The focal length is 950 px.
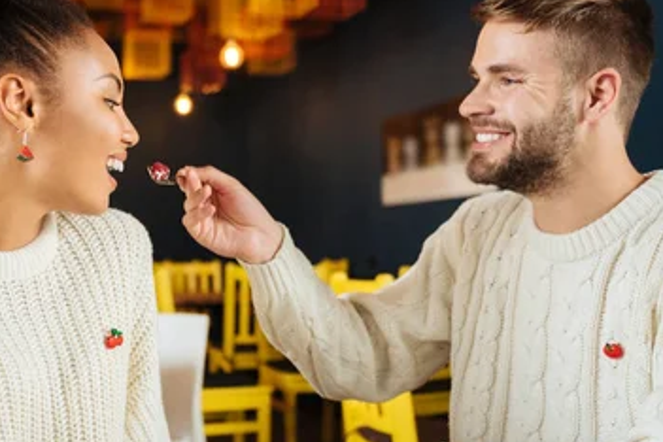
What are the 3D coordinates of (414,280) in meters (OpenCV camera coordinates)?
(0.16, 0.11, 1.85)

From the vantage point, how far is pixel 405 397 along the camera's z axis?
2940mm

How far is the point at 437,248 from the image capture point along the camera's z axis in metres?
1.85

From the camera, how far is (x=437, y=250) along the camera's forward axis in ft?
6.05

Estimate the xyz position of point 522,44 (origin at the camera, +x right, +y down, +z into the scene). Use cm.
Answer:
(31, -29, 161)

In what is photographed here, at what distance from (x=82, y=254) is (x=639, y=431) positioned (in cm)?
83

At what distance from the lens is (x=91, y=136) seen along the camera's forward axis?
133 centimetres

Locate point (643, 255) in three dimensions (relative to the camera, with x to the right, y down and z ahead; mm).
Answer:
(477, 55, 1514)

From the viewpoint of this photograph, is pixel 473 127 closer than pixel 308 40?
Yes

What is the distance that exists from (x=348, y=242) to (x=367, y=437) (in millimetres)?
5238

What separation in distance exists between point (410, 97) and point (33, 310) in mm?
6149

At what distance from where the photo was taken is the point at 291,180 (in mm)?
9712

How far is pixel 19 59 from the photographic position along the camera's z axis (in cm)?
130

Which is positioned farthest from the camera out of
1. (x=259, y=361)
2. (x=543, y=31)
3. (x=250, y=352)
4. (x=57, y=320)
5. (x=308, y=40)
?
(x=308, y=40)

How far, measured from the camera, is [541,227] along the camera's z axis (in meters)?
1.67

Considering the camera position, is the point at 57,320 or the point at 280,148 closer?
the point at 57,320

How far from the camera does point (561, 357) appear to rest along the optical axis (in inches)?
61.1

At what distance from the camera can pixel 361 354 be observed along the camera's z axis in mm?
1739

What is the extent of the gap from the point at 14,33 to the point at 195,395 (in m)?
2.31

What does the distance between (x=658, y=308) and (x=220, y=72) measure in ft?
28.1

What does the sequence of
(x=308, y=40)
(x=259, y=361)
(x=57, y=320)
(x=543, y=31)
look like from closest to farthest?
(x=57, y=320)
(x=543, y=31)
(x=259, y=361)
(x=308, y=40)

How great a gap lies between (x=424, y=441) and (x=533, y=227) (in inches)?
152

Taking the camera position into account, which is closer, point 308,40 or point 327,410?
point 327,410
